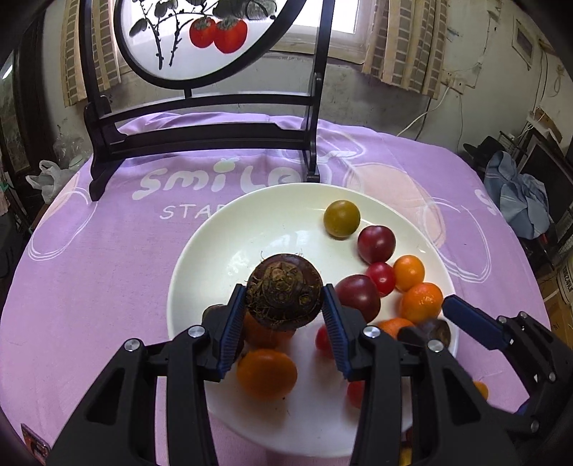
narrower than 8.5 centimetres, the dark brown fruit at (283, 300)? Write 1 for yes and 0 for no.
1

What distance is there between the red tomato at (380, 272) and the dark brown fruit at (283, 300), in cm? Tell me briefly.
roughly 11.1 centimetres

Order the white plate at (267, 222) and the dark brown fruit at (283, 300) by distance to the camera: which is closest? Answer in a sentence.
The dark brown fruit is in front.

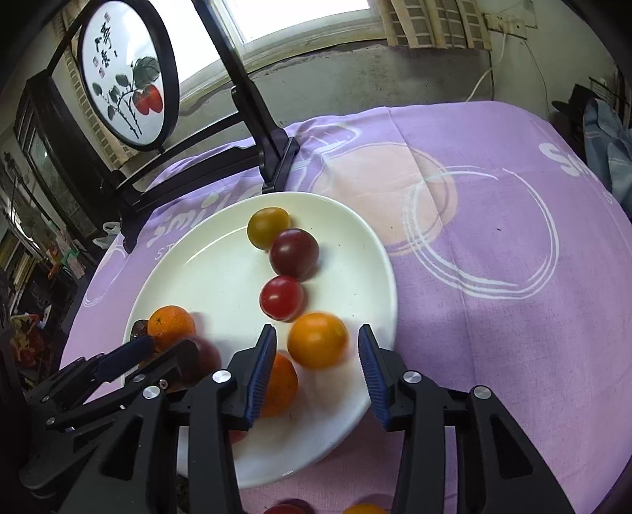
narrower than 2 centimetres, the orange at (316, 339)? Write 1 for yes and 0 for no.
0

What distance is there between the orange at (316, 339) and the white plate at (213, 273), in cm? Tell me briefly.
roughly 15.9 centimetres

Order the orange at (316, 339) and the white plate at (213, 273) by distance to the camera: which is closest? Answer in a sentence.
The orange is in front.

